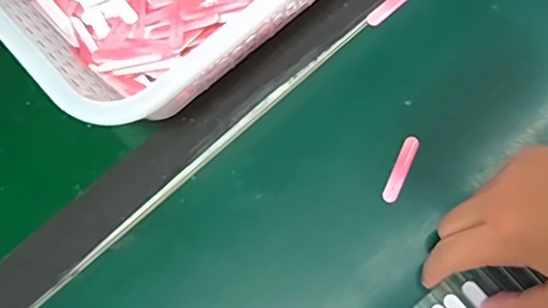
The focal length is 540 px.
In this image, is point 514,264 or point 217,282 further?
point 217,282

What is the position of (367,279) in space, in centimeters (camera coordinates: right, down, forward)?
(6.5, 8.6, 36.1)

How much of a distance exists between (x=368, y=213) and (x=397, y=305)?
68 mm

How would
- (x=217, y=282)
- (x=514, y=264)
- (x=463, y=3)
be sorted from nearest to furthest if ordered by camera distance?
1. (x=514, y=264)
2. (x=217, y=282)
3. (x=463, y=3)

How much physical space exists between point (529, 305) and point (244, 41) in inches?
10.28

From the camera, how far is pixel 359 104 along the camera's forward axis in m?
0.400

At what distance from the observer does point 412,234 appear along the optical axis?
367 mm

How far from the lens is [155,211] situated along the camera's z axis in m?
0.400

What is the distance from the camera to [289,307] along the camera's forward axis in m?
0.364

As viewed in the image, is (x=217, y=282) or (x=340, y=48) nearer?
(x=217, y=282)

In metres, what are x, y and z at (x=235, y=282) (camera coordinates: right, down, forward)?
(-0.026, 0.089, 0.374)

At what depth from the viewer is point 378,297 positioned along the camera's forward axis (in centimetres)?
35.5

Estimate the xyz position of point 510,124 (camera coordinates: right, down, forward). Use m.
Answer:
(0.175, -0.023, 0.380)

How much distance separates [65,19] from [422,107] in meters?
0.274

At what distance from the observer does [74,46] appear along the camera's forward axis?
0.430 meters

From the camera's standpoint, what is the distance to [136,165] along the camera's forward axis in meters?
0.411

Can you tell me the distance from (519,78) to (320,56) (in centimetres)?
15.3

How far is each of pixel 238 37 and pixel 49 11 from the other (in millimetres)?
147

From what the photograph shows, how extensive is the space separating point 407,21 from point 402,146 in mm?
103

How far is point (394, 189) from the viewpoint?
0.374 meters

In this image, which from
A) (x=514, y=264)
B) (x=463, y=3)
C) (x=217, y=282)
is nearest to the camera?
(x=514, y=264)

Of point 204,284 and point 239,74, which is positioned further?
point 239,74

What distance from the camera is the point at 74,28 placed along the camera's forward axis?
0.436 metres
